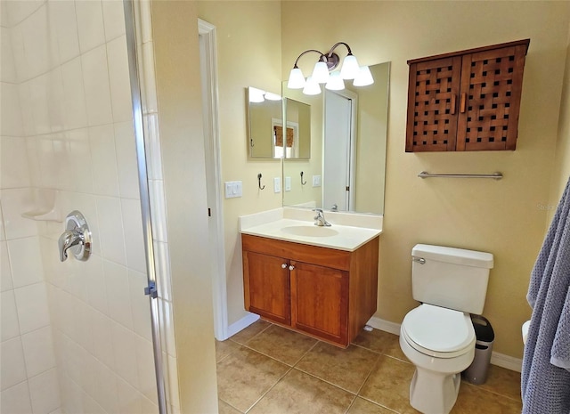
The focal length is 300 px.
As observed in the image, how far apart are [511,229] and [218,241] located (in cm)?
183

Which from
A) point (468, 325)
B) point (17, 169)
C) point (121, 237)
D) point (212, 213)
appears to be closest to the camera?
point (121, 237)

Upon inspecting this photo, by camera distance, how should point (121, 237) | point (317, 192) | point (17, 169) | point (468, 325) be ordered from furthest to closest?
point (317, 192)
point (468, 325)
point (17, 169)
point (121, 237)

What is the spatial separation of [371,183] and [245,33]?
54.8 inches

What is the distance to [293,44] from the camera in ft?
7.89

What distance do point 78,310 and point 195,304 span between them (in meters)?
0.64

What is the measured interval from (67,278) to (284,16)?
2322mm

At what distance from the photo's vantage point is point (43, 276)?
1354mm

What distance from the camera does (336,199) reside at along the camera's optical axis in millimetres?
2400

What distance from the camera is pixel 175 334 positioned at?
0.85m

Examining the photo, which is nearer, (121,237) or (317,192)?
(121,237)

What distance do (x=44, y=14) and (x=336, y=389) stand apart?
216cm

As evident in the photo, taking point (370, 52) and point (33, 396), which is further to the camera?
point (370, 52)

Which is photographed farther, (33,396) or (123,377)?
(33,396)

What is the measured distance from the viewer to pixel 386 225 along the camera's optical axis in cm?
220

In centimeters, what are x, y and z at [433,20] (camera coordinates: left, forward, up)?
(-91, 188, 115)

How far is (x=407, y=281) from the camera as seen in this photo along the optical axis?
2.17 meters

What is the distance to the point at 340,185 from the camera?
7.77 ft

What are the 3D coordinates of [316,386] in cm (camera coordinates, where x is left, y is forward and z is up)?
(-18, 178, -105)

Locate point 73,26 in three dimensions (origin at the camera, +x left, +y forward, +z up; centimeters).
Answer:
(64, 92, 55)

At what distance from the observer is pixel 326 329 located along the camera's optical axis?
77.4 inches

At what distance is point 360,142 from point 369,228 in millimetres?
635

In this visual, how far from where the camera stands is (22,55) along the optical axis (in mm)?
1161
